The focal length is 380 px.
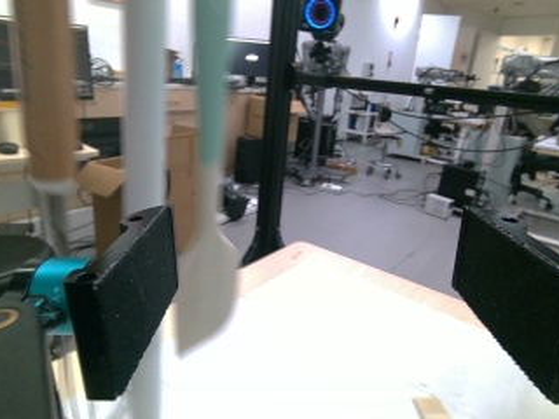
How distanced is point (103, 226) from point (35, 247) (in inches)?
26.93

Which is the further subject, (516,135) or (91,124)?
(516,135)

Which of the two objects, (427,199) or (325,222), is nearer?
(325,222)

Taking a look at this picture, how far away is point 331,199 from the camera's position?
3142mm

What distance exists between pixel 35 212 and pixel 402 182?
3212 mm

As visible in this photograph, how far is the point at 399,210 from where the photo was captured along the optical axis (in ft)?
10.091

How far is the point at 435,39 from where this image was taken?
16.873ft

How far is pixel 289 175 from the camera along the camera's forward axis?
12.071 feet

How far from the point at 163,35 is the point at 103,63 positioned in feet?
9.318

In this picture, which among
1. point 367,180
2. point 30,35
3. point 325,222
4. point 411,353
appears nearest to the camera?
point 30,35

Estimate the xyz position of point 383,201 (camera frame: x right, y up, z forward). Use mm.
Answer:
(889, 68, 3240)

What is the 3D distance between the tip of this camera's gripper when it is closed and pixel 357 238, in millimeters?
2389

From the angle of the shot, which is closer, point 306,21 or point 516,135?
point 306,21

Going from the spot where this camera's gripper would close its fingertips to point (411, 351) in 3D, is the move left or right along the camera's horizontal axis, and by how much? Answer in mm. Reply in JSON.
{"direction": "right", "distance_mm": 175}

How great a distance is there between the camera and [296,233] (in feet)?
8.005

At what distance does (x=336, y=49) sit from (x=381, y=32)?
452.9cm

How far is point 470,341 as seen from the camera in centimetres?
56.6

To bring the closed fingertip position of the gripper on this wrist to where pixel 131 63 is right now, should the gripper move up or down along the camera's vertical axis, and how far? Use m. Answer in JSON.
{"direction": "up", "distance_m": 0.069}

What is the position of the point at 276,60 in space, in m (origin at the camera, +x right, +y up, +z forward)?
(-0.009, 0.548, 1.382)

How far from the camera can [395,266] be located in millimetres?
2119

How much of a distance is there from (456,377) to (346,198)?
2802mm

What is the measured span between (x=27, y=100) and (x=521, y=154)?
141.52 inches

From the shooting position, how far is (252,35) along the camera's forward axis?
360.5 centimetres

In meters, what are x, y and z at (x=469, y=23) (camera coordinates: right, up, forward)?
(2.540, 2.494, 5.023)

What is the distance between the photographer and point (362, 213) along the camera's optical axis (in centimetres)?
290.0

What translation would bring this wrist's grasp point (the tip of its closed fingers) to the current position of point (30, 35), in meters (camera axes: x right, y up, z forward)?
(-0.104, 0.072, 0.028)

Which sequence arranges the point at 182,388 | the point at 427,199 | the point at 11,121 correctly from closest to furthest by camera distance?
the point at 182,388 < the point at 11,121 < the point at 427,199
